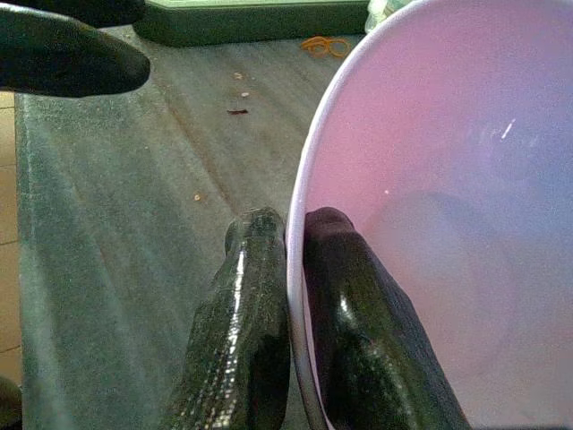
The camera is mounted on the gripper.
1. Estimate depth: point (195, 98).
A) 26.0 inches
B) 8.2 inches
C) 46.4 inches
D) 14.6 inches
B
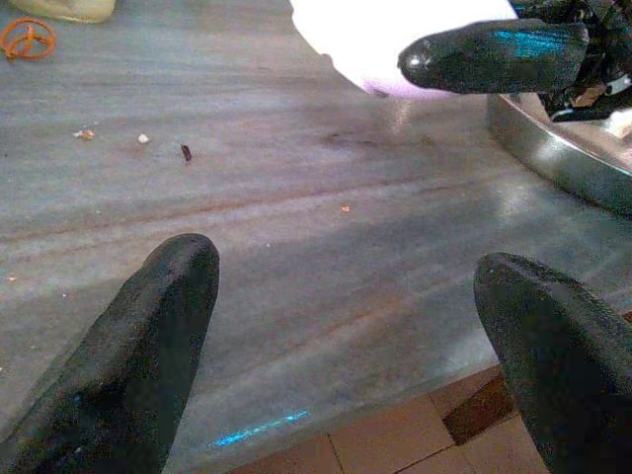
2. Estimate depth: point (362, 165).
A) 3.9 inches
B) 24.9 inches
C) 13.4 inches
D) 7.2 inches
D
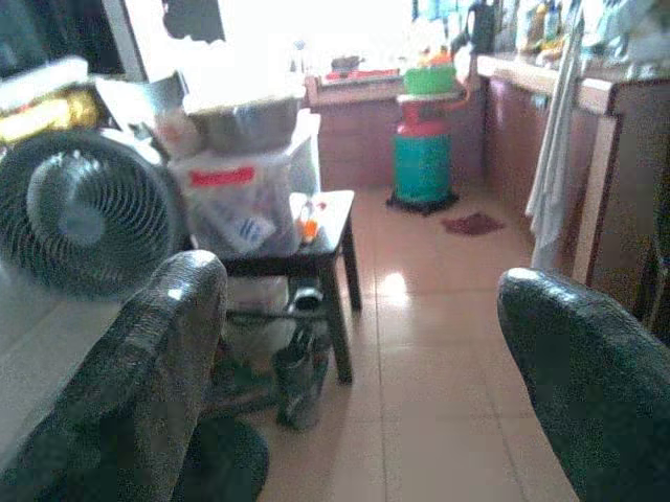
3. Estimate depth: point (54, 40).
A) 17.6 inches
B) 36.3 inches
B
